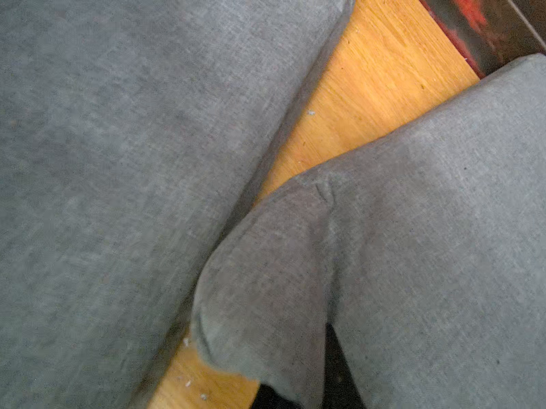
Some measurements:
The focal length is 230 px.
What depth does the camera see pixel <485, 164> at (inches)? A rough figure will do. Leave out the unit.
5
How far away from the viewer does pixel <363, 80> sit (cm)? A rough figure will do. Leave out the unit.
16
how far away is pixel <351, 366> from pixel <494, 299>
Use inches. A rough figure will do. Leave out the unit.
3
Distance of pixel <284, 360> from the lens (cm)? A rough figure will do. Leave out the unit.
7
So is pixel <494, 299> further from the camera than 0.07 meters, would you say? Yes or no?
Yes.
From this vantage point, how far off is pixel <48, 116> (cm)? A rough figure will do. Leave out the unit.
8
